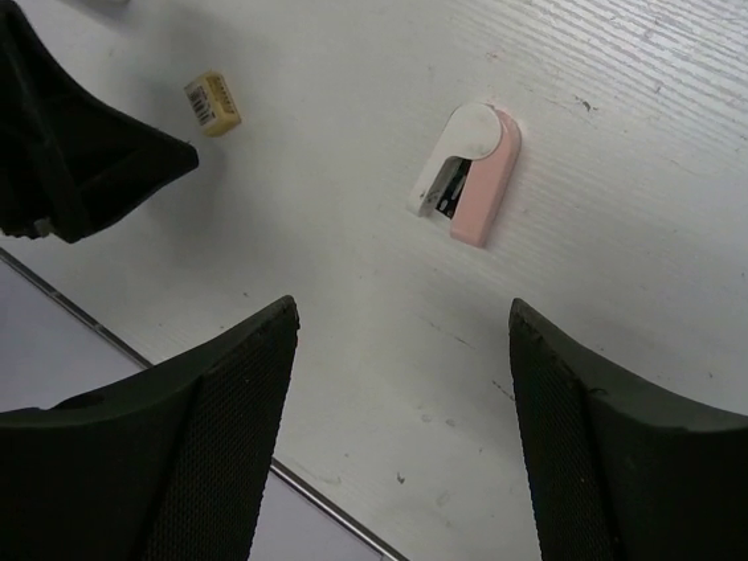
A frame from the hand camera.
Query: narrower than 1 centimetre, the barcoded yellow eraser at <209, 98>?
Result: no
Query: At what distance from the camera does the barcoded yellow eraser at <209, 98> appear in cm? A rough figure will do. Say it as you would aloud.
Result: thirty-one centimetres
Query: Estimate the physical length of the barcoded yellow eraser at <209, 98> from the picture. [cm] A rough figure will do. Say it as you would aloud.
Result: three centimetres
